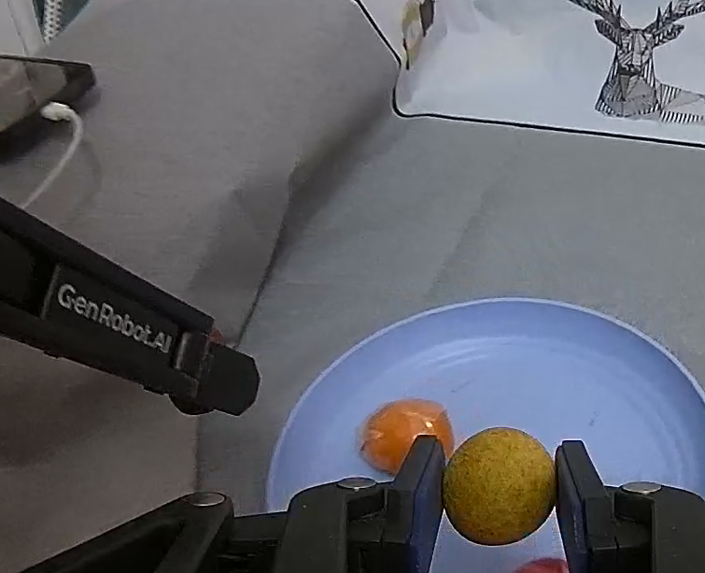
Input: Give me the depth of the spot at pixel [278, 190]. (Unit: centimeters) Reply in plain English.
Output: The spot at pixel [278, 190] lies at roughly 41.4 centimeters from the camera.
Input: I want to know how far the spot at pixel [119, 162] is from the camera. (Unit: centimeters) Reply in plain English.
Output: Seen from the camera, the spot at pixel [119, 162] lies at a depth of 35.1 centimeters.
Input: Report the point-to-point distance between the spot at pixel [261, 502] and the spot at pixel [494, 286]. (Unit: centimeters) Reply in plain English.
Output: Taking depth into account, the spot at pixel [261, 502] and the spot at pixel [494, 286] are 18.2 centimeters apart.
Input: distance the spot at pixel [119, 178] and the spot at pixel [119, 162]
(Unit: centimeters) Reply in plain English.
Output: The spot at pixel [119, 162] lies at a distance from the spot at pixel [119, 178] of about 1.0 centimeters.
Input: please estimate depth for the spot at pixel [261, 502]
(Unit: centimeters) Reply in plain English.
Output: Looking through the camera, the spot at pixel [261, 502] is about 32.2 centimeters away.
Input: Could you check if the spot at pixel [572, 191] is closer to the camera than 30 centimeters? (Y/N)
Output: N
